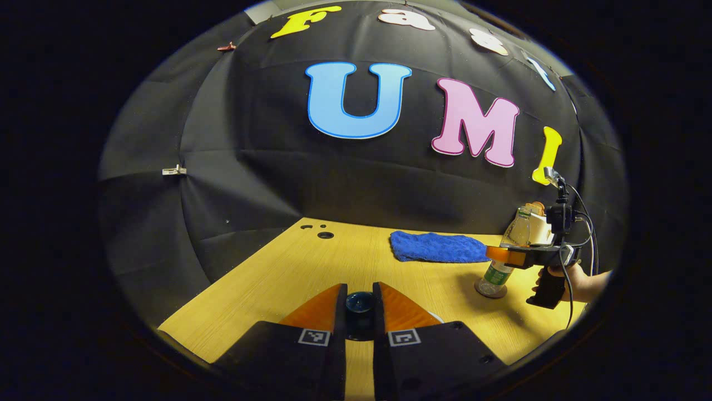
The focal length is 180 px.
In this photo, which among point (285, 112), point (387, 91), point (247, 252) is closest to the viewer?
point (387, 91)

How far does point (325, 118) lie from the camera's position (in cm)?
47.8

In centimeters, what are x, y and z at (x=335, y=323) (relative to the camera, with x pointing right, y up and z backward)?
(-1.2, -7.8, -7.8)

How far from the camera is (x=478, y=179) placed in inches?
20.31

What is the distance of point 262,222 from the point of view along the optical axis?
64.7 cm

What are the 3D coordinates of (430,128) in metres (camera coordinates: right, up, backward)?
(0.233, 0.264, -0.476)

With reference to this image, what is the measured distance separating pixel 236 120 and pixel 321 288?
26.18 inches

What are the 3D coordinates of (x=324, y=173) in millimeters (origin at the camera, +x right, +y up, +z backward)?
(-105, 113, -579)

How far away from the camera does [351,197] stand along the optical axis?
614mm

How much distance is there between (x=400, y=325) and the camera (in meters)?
0.074

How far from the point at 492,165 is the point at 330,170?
58.3 centimetres

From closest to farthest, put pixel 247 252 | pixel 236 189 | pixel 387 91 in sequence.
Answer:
pixel 387 91 < pixel 236 189 < pixel 247 252

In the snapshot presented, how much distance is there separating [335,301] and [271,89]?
68.1 centimetres

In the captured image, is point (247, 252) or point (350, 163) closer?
point (350, 163)

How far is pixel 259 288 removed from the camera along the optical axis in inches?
10.58

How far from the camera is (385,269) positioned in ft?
1.319

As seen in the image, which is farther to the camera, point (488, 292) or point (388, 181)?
point (388, 181)

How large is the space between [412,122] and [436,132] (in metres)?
0.086

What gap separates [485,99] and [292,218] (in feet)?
2.989

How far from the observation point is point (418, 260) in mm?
446

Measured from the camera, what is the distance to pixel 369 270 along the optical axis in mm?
392

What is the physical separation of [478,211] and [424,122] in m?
0.426

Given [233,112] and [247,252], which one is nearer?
[233,112]
